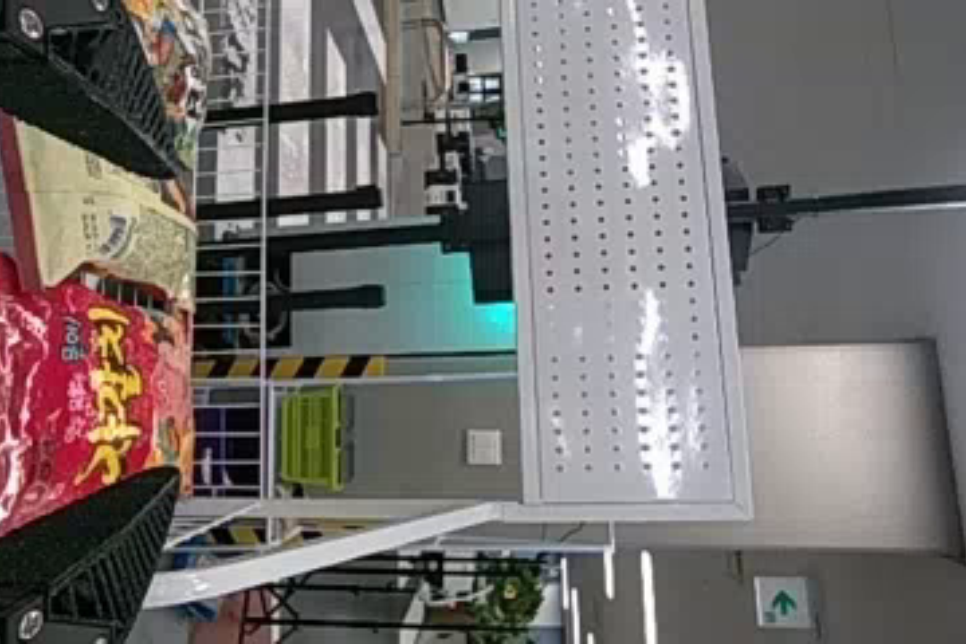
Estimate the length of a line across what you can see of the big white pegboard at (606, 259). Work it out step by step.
True span ≈ 19.2 cm
Endpoints: (517, 263), (726, 254)
Apparent span = sqrt((726 - 517)^2 + (263 - 254)^2) = 209 px
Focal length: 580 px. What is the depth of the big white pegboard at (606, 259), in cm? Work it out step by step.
Distance from the camera = focal length * true span / apparent span = 580 * 19.2 / 209 = 53.3 cm
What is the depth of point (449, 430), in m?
2.140
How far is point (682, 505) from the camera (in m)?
0.505
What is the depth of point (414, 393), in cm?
217.4
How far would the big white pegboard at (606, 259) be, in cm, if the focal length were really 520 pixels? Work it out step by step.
Distance from the camera = focal length * true span / apparent span = 520 * 19.2 / 209 = 47.8 cm
